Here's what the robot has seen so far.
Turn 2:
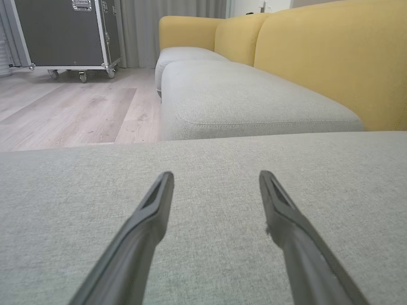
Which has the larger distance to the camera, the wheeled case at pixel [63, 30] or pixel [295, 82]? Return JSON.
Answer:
{"result": "wheeled case at pixel [63, 30]"}
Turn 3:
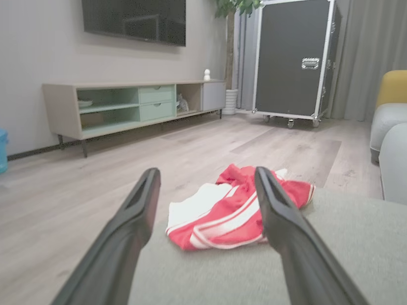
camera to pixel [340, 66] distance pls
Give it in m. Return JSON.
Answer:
{"result_m": 3.20}
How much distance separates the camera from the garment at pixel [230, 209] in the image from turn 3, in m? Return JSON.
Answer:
{"result_m": 0.37}
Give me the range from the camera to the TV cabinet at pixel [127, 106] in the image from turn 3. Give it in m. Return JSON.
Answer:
{"result_m": 1.93}
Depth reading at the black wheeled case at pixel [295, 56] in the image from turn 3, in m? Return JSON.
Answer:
{"result_m": 2.45}
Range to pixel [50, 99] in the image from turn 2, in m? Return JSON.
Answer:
{"result_m": 1.76}
